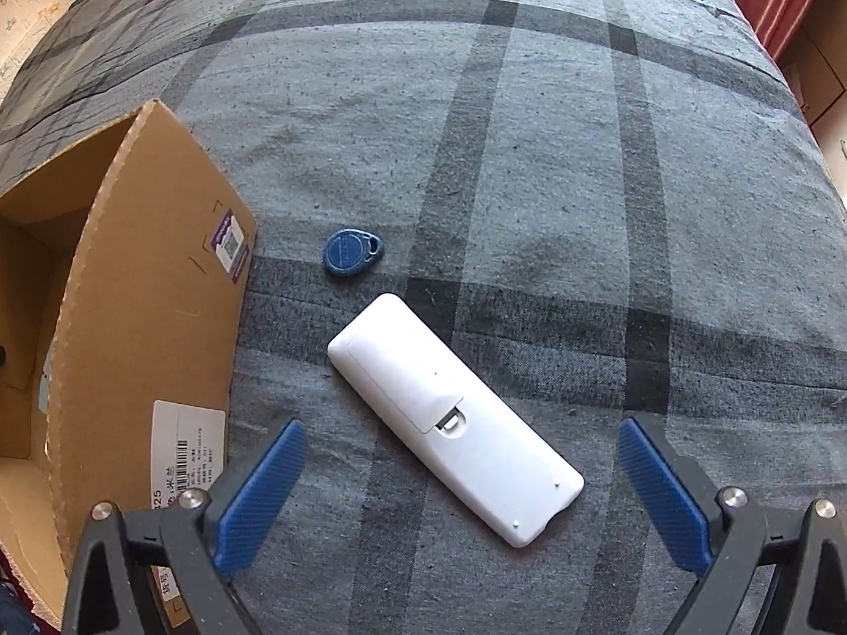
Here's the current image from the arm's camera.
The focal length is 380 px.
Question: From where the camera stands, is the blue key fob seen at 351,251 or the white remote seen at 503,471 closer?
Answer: the white remote

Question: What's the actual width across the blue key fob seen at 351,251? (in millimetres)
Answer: around 32 millimetres

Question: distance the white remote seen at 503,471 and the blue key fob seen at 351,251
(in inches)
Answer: around 5.3 inches

